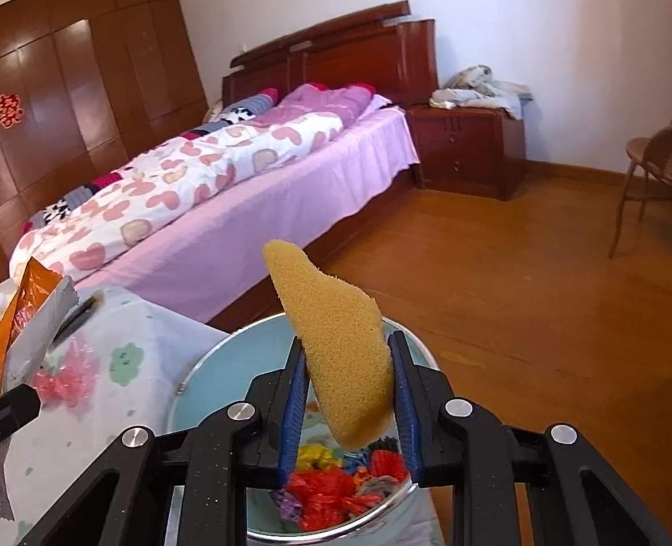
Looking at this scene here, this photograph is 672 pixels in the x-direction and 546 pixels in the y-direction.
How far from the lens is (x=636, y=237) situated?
3.663 ft

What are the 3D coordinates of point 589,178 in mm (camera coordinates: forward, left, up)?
(1574, -1424, 515)

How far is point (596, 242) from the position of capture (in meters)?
1.179

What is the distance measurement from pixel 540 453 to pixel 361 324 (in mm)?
69

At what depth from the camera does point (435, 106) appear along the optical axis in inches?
64.56

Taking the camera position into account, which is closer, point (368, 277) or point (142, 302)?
point (142, 302)

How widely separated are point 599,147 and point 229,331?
2.034 m

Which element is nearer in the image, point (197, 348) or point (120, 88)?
point (197, 348)

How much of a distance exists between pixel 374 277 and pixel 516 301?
0.557 m

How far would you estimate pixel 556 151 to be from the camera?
1633mm

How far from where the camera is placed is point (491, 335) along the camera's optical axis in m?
1.004

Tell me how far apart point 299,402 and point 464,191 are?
6.154 feet

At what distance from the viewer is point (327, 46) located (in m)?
1.988

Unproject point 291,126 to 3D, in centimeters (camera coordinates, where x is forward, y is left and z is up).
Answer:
(139.4, 18.8, 61.3)

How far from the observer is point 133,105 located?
9.452ft

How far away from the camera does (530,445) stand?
0.217ft

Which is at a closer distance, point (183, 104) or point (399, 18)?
point (399, 18)

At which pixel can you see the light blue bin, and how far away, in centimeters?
(212, 373), 31.6 centimeters
